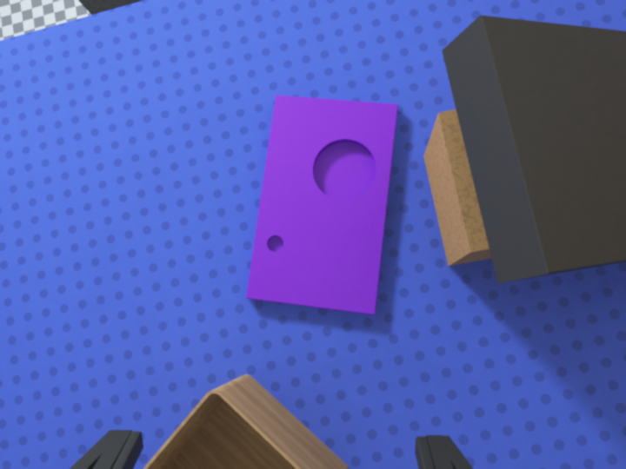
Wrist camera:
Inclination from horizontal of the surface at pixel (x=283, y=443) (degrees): 90
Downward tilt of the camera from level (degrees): 79
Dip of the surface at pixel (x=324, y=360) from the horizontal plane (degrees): 0
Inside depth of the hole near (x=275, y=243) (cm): 0.4
